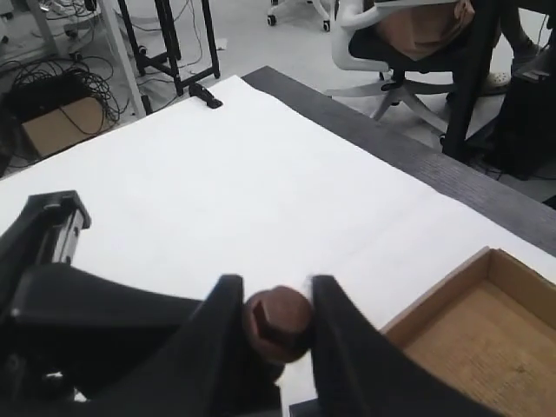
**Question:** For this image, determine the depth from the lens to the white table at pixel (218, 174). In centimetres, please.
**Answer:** 57.7

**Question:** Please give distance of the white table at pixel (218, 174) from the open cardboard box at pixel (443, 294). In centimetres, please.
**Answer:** 31.9

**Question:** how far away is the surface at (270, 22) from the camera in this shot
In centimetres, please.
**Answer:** 282.8

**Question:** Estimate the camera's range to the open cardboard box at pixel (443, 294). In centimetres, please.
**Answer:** 39.3

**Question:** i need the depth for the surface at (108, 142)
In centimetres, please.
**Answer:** 64.2

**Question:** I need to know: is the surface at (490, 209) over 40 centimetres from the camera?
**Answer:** yes

